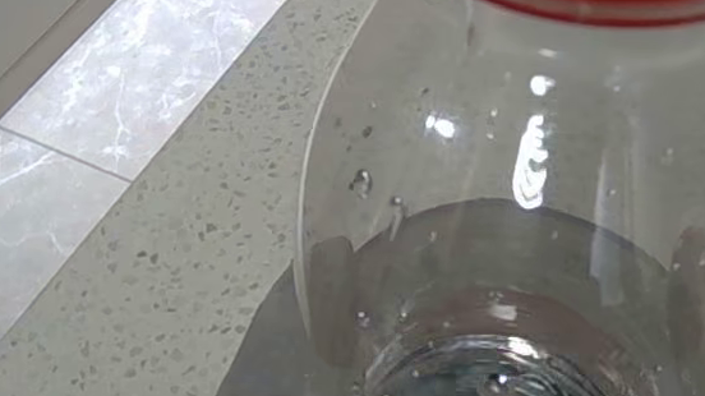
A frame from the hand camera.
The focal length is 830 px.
The depth of pixel 74,358 is 27.1 cm.
Of pixel 300,47 and pixel 210,339, the one nearer the lens is pixel 210,339.
The camera depth at pixel 146,258 is 28.8 cm.
Measured from the camera, pixel 217,143 is 31.4 cm away.
